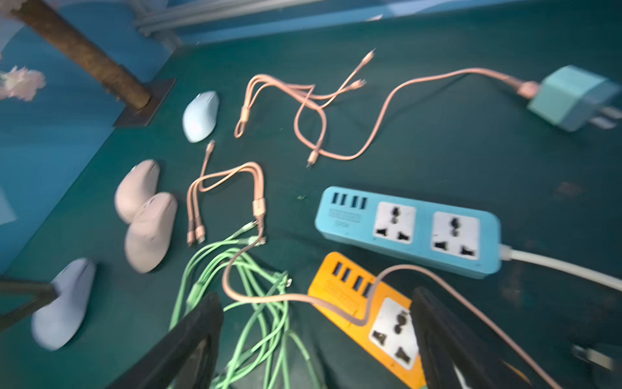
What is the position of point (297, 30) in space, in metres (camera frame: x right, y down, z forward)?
(-0.032, -0.321, 0.495)

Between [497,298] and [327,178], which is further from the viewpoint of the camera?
[327,178]

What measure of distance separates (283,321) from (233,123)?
327 mm

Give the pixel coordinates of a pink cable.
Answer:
[206,159]

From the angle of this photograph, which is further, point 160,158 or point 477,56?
point 160,158

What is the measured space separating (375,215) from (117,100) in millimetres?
727

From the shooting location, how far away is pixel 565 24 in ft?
0.951

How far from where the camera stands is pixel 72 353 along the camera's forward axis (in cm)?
29.5

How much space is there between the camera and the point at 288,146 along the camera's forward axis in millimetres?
342

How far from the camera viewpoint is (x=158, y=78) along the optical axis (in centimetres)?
61.4

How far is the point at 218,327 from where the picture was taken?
9.5cm

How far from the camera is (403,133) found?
0.291 m

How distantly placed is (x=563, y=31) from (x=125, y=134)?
823 mm

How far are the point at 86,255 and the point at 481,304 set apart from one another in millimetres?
569

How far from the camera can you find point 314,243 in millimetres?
260

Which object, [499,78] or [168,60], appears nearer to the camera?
[499,78]

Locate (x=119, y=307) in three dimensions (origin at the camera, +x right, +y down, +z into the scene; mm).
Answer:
(-269, 163, 305)

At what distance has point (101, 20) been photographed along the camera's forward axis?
1.781 ft
